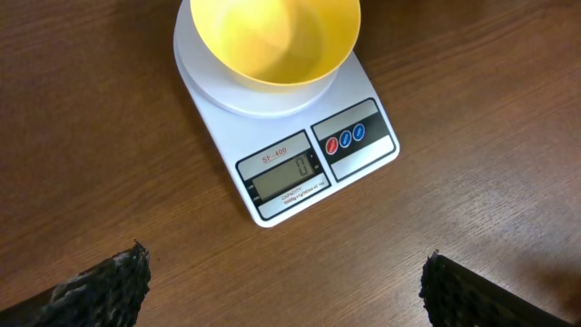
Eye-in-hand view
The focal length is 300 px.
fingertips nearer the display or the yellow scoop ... The display
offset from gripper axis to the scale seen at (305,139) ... Right: 1.3 centimeters, down: 2.2 centimeters
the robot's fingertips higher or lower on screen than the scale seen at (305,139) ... Lower
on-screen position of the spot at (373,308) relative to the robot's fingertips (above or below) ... Below
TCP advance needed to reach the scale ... 17.1 centimeters
